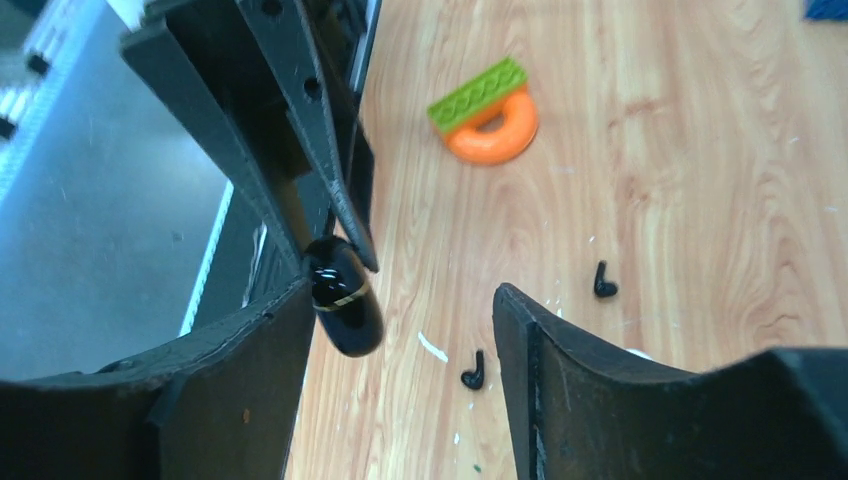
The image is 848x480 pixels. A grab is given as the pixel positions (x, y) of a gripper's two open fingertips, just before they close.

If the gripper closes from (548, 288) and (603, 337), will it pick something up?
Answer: No

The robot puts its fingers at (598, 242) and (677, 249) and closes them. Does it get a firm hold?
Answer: No

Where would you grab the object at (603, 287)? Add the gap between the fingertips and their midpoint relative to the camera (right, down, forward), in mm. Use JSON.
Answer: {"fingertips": [[579, 272], [629, 297]], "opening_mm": 42, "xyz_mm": [147, 37, 341]}

